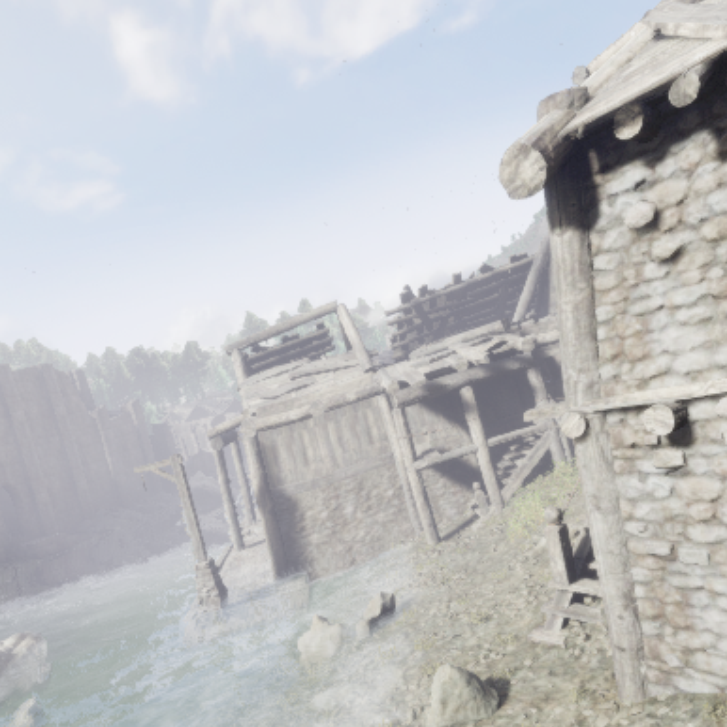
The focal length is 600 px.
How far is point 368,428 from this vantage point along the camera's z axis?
21151 millimetres

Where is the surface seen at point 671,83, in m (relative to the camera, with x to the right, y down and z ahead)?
(2.86, -2.54, 6.05)

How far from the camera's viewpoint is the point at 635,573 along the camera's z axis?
672 cm

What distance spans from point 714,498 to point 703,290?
2.08 meters

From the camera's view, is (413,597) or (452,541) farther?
(452,541)

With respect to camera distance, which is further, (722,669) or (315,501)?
(315,501)

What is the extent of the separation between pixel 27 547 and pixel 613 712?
40230 mm

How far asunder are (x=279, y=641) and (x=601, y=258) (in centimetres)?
1302

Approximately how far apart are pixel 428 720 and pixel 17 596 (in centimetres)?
3004

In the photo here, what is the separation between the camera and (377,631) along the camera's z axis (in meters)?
13.3

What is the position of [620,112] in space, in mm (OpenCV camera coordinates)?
(2466, -2353, 6196)

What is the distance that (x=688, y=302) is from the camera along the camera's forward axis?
6161mm

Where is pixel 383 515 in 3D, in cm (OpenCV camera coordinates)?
(70, 550, 2095)

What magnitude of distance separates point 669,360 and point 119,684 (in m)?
16.3

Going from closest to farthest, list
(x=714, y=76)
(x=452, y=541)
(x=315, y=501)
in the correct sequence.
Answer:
(x=714, y=76) < (x=452, y=541) < (x=315, y=501)

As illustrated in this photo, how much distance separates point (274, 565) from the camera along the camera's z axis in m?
20.3

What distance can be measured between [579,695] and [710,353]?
4.70 meters

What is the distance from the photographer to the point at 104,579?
3100 centimetres

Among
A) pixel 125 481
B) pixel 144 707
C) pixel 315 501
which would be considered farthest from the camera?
pixel 125 481

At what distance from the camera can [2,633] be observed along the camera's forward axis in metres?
24.2

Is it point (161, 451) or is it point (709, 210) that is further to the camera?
point (161, 451)

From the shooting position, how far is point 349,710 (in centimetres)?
1003

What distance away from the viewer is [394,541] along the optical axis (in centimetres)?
2092
